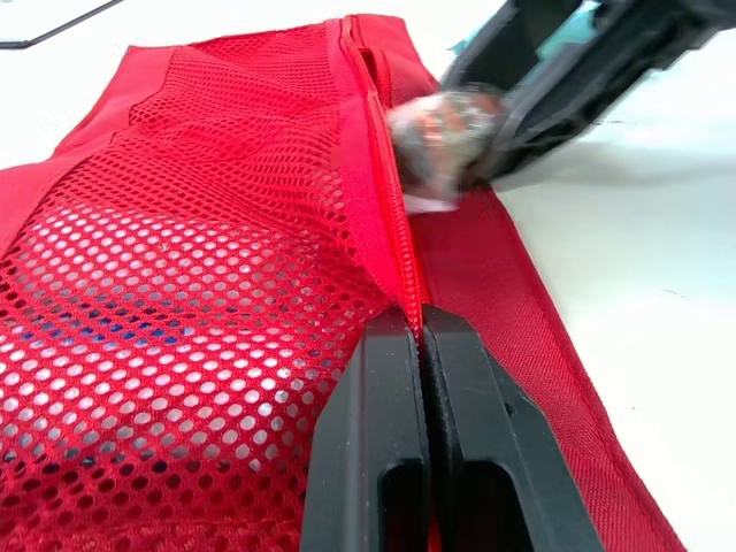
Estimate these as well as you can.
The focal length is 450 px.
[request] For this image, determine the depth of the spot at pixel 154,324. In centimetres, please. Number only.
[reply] 10.5
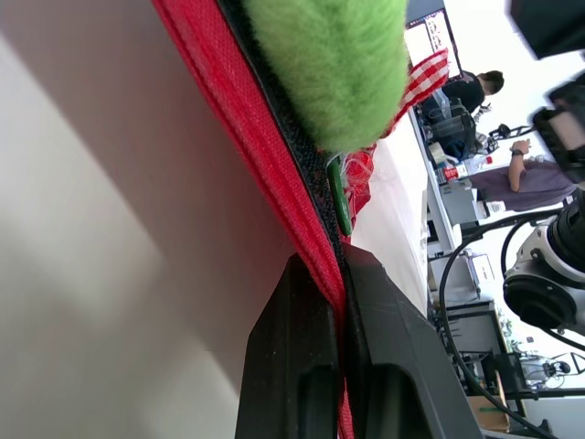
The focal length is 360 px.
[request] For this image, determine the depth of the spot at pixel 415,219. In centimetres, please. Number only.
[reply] 40.6
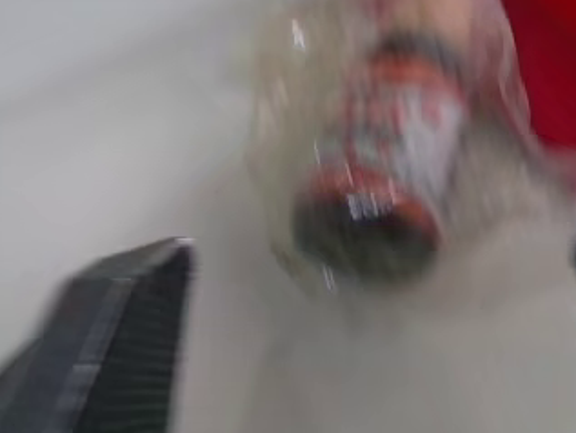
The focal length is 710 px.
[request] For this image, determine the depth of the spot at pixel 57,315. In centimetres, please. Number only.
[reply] 7.3
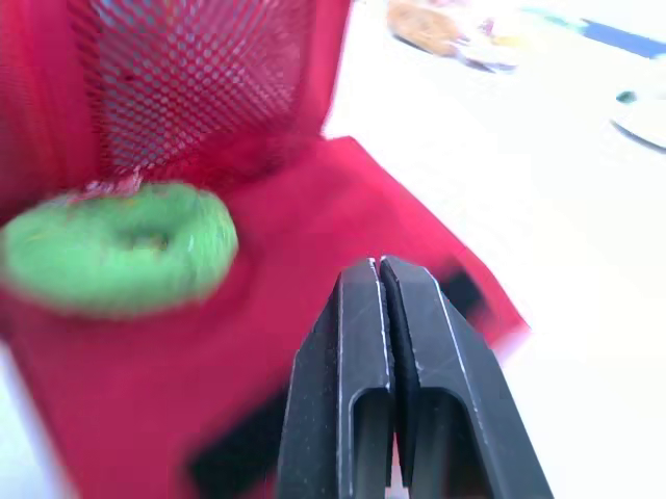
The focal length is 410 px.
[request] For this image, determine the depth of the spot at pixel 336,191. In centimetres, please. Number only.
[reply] 19.9
